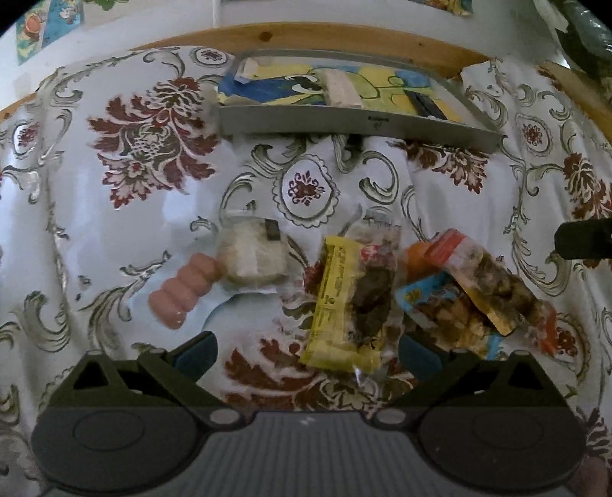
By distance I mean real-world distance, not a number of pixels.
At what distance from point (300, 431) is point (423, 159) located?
29.9cm

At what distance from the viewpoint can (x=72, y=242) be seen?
169mm

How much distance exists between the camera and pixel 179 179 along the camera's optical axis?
0.248 meters

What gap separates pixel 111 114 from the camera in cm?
22.3

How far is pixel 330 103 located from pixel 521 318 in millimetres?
292

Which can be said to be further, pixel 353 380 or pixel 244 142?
pixel 244 142

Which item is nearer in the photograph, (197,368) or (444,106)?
(197,368)

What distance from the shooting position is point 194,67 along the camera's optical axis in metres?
0.291

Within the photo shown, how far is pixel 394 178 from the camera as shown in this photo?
258 mm

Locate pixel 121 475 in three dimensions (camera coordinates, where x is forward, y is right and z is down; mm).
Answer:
(33, -35, 39)

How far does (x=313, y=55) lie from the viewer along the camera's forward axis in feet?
1.302

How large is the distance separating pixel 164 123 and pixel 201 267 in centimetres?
17.9

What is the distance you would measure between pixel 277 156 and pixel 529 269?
0.972 ft

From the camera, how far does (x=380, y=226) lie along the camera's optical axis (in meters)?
0.235

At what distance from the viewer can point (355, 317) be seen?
188 millimetres

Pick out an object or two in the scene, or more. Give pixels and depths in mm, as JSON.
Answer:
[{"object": "pale bar", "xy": [342, 90], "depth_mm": 296}, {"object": "grey tray", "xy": [360, 124], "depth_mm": 275}, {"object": "yellow packet", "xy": [350, 302], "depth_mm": 194}, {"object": "dark bar", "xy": [425, 103], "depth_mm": 347}, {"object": "pale rice cake packet", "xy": [253, 254], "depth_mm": 192}]

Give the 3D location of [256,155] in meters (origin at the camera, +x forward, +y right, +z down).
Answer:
(0.287, -0.056, -0.120)
